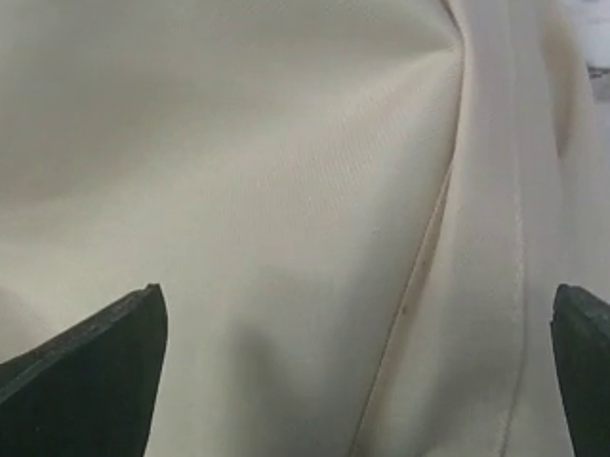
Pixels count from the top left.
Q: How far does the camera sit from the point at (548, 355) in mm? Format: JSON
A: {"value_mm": 153}
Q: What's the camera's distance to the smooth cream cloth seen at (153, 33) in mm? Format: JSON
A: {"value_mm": 167}
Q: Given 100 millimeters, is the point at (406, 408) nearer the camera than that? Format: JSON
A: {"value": false}
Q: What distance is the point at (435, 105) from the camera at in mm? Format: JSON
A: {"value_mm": 155}
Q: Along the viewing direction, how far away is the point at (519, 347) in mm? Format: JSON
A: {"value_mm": 149}
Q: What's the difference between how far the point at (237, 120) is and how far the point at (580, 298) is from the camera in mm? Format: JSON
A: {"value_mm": 45}
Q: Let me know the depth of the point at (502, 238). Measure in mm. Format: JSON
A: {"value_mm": 151}
